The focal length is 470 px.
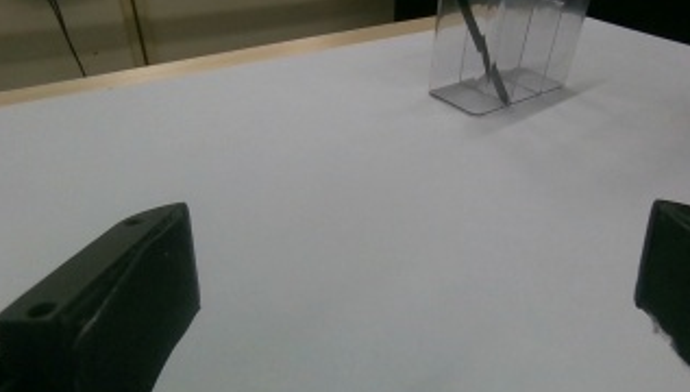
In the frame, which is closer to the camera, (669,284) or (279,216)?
(669,284)

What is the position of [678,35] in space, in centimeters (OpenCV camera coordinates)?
(64.6, -31.0, 87.4)

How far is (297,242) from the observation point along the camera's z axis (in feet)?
0.810

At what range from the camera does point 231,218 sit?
0.262 metres

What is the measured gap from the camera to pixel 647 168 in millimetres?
313

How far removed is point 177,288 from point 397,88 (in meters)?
0.356

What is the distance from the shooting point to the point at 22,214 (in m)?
0.262

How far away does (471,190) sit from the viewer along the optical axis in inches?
11.32

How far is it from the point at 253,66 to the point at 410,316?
0.316 m

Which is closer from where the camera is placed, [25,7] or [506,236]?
[506,236]

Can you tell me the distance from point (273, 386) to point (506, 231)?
147mm

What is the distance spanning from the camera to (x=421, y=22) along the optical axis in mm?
660

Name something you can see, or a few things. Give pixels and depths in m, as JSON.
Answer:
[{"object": "organizer", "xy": [510, 40], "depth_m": 0.344}]

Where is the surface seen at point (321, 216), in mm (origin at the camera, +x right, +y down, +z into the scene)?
(-13, 11, 265)

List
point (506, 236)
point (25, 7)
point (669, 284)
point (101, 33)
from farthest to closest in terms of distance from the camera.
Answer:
point (101, 33), point (25, 7), point (506, 236), point (669, 284)

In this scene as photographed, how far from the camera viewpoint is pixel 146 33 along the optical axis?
1384mm

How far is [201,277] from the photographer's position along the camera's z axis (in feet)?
0.742

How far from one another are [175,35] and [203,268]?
4.520ft
